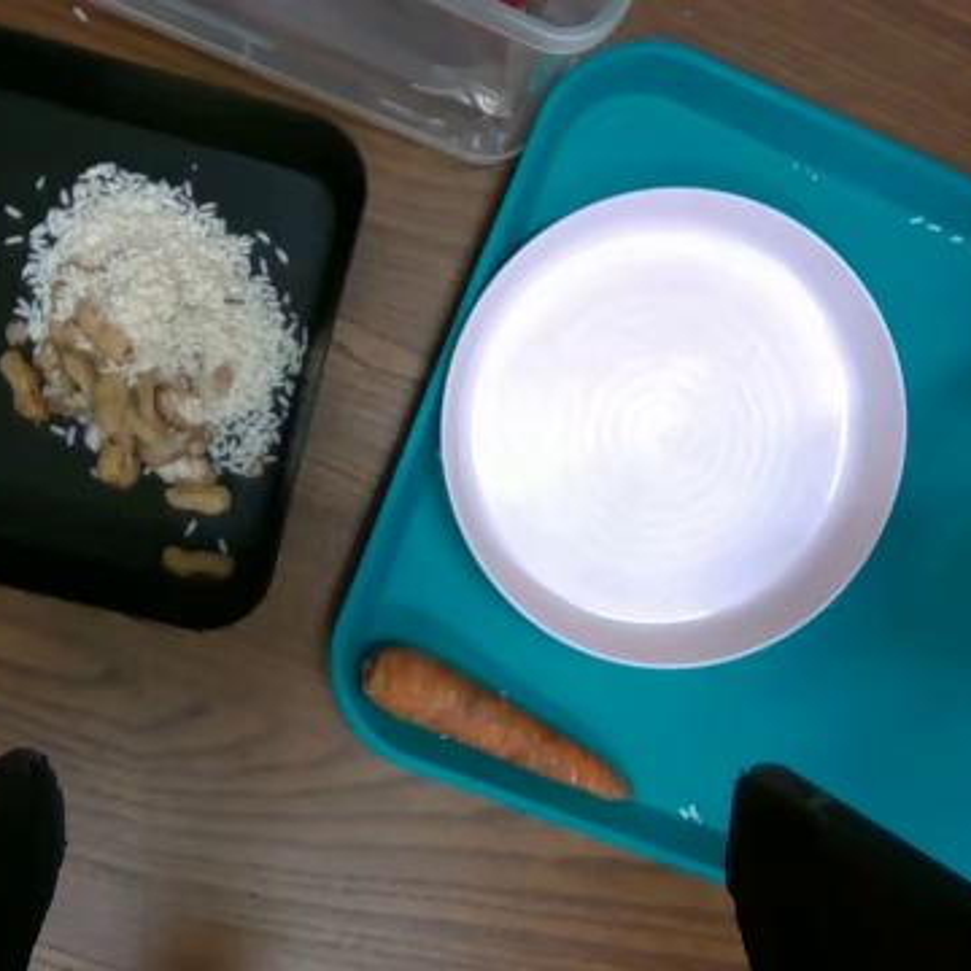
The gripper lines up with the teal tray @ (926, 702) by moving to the right.
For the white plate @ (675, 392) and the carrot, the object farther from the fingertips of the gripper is the white plate.
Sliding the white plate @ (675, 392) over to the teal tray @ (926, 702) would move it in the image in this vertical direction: down.
